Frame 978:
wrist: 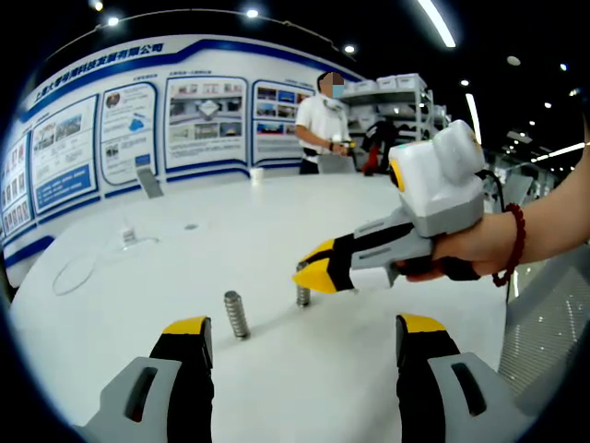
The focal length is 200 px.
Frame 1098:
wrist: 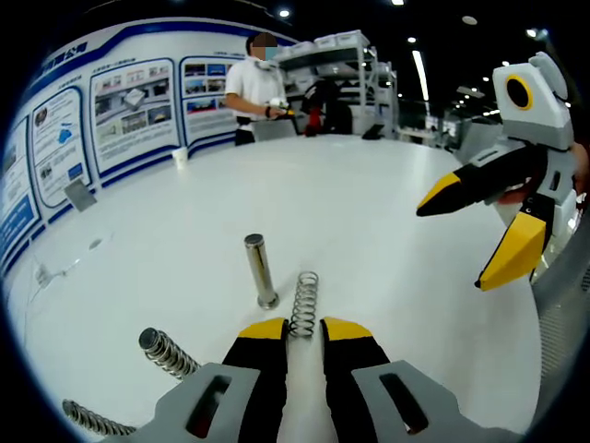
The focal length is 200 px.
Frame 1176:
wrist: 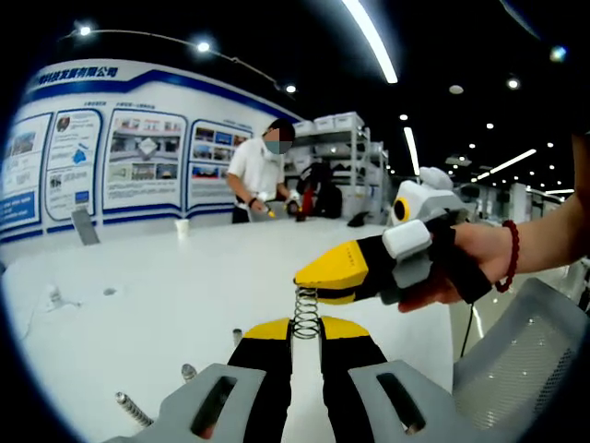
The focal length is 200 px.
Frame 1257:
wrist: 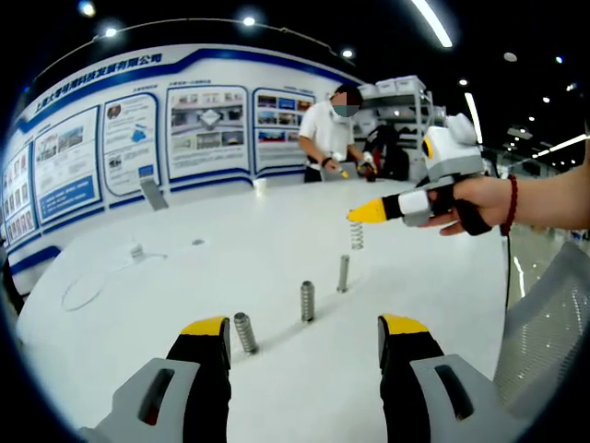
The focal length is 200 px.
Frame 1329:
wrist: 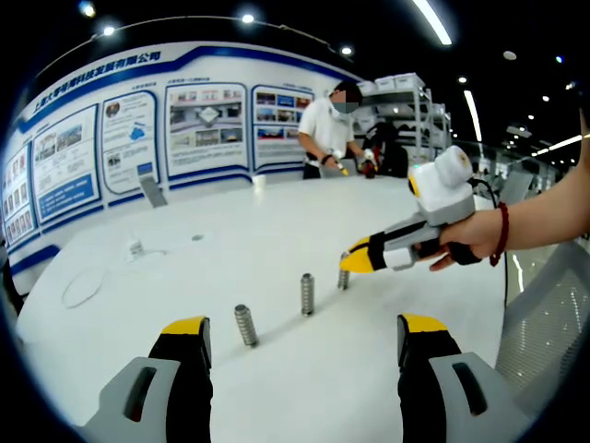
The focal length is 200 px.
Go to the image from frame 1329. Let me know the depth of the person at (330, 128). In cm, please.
138.4
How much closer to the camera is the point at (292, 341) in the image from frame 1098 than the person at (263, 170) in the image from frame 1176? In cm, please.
135.4
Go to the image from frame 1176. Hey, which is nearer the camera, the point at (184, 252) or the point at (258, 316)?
point at (258, 316)
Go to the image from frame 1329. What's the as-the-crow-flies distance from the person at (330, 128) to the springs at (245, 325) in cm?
151.7
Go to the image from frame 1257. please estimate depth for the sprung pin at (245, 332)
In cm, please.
16.3
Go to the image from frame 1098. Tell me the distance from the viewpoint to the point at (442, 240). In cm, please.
18.9
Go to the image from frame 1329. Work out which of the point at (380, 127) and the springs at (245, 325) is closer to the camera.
springs at (245, 325)
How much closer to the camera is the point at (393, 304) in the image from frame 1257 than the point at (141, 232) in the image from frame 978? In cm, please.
16.3
